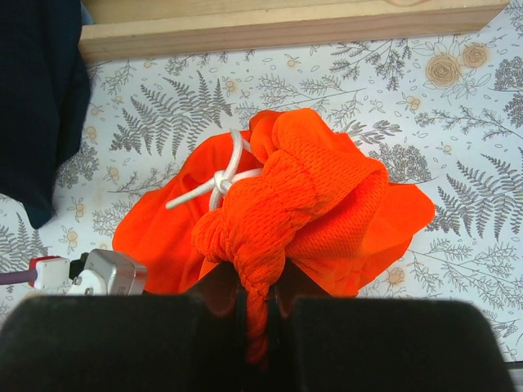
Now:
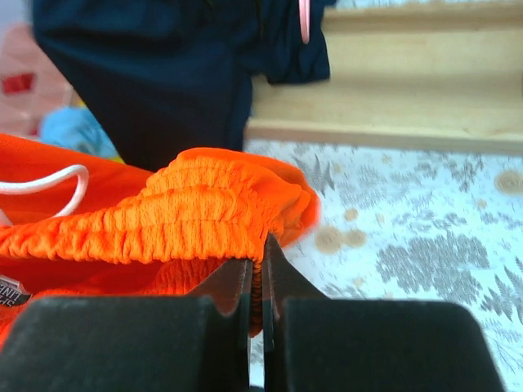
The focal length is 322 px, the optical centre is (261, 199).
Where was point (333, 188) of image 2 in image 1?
[230, 114]
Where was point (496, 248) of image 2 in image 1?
[436, 154]
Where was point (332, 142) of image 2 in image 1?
[218, 49]
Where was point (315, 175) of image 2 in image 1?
[203, 100]
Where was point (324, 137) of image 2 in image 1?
[206, 43]
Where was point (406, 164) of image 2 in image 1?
[319, 65]
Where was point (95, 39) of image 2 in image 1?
out of view
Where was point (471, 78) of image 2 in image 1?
out of view
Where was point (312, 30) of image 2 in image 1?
out of view
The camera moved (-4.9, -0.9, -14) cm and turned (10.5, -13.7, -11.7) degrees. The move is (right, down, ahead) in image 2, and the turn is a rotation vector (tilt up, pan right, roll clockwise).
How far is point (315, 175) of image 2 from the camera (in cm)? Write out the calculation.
In image 1: (203, 100)
Lens distortion: small
With the camera's turn undone = (203, 100) rotated by (-10.5, 13.7, 11.7) degrees = (295, 161)
Parallax in x = 295 − 315 = -20 px
Pixels from centre = 295 − 261 = 34 px
Depth = (focal length × move right − pixels from centre × move ahead) / parallax = (322 × (-4.9) − 34 × (-14)) / (-20) = (-1577.8 − (-476)) / (-20) = -1101.8 / (-20) = 55.1 cm
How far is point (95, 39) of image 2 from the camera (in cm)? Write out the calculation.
In image 1: out of view, so can't triangulate
Depth ≈ 28.7 cm
